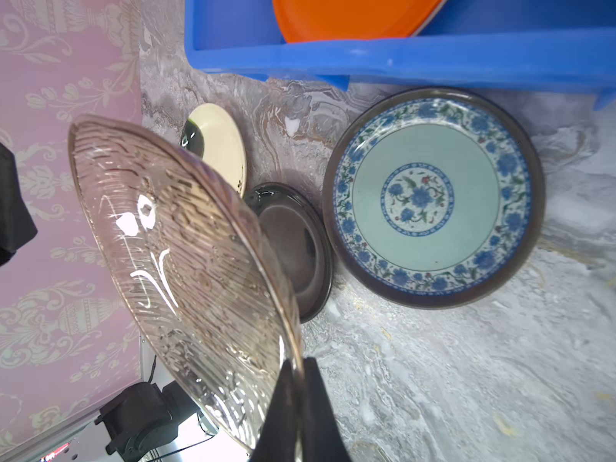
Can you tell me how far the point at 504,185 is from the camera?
0.571ft

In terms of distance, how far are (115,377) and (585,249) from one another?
905 millimetres

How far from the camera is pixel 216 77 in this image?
1.093 ft

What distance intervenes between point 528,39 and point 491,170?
0.341 feet

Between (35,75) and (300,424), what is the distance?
2.066 ft

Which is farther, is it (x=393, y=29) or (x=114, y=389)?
(x=114, y=389)

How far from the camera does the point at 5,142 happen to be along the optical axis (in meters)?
0.397

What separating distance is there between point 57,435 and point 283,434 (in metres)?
0.858

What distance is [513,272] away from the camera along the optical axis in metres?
0.169

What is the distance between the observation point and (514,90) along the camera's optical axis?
0.167 meters

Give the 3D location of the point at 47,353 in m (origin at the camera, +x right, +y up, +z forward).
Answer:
(-0.557, -0.243, 0.528)

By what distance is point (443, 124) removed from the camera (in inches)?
7.50

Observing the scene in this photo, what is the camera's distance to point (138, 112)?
53.3 cm

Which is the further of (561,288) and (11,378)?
(11,378)

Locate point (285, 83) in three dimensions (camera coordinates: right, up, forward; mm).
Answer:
(-24, 145, 269)

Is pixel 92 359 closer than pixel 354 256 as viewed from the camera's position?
No

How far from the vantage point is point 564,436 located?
0.182m

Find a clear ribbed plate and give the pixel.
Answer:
[181, 256]
